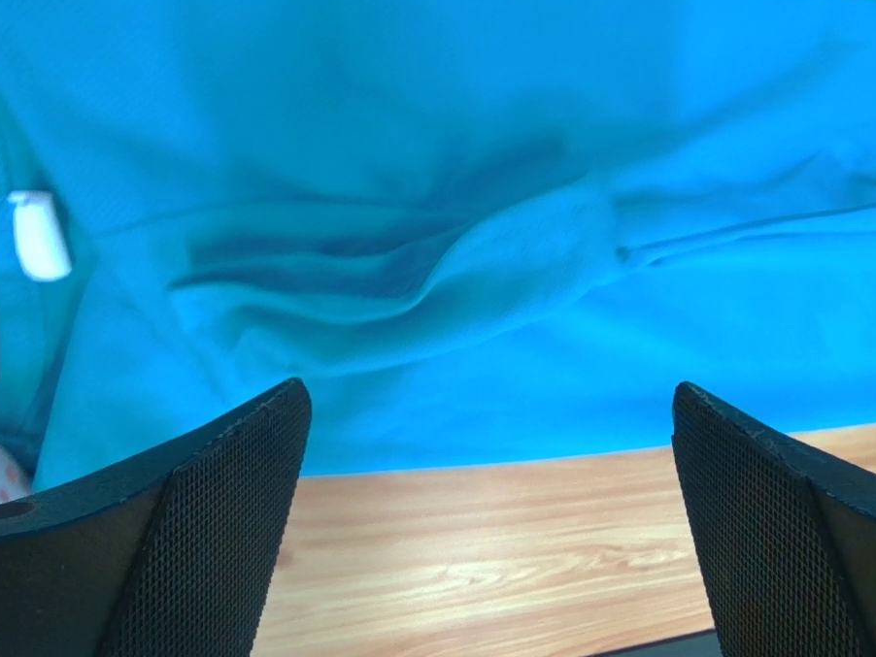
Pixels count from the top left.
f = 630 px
1. Can u tell how long the white neck tag is
(in m)
0.029 m
2. How far is the cloth from where the picture was taken?
A: 0.224 m B: 0.118 m C: 0.427 m D: 0.062 m
A
3. How far is the white neck tag from me, looking through this camera?
A: 0.753 m B: 0.192 m C: 0.097 m D: 0.380 m
B
